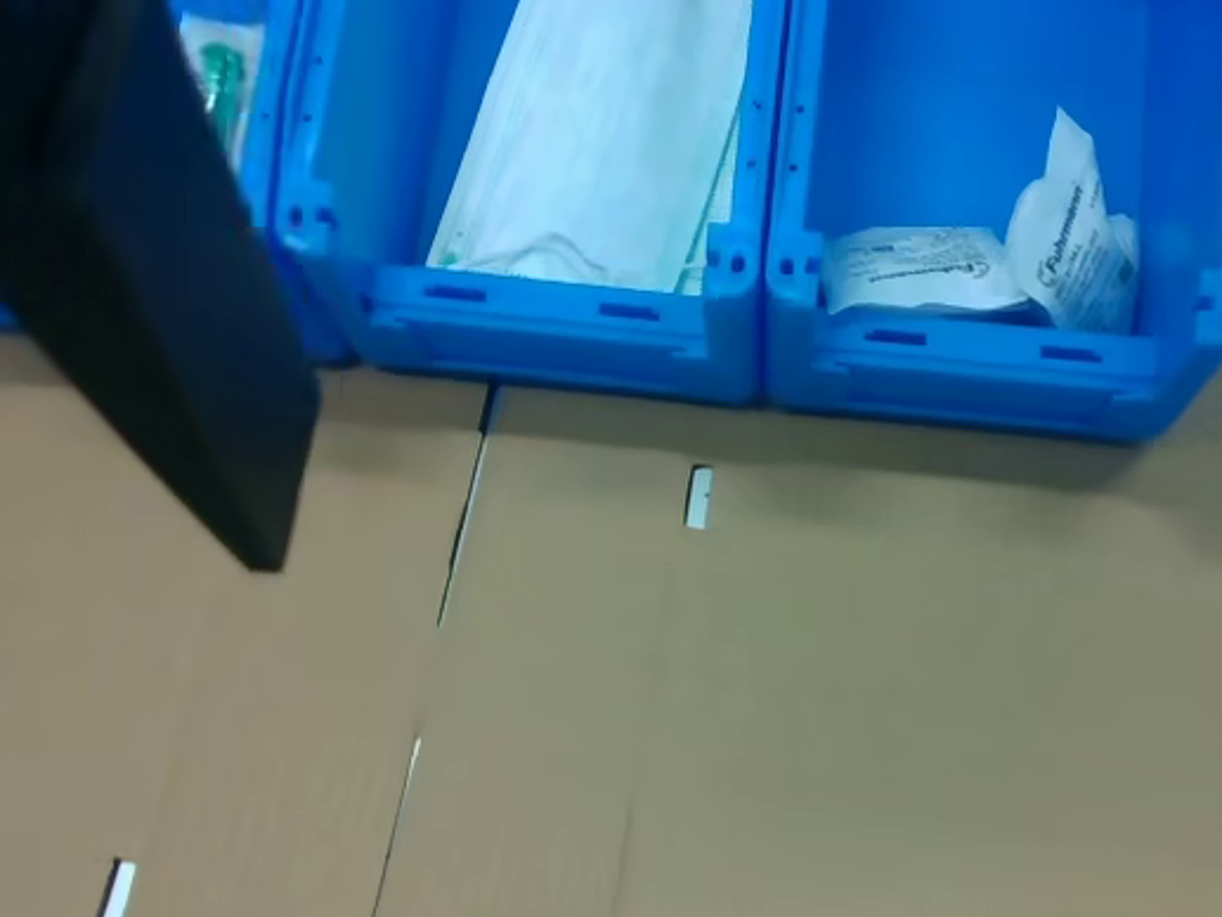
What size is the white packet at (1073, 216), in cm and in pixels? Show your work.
Real size ≈ 7.4 cm
Edges: (1073, 121), (1073, 329)
Size in pixels = 329 - 121 = 208 px
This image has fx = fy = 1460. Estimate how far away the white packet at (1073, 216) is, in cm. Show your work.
Distance from the camera = focal length · real size / size in pixels = 1460 · 7.4 / 208 = 51.9 cm
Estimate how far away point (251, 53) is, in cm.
56.9
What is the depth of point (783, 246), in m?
0.450
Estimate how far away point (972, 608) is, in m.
0.517
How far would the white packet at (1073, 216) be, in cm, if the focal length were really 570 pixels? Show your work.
Distance from the camera = focal length · real size / size in pixels = 570 · 7.4 / 208 = 20.3 cm
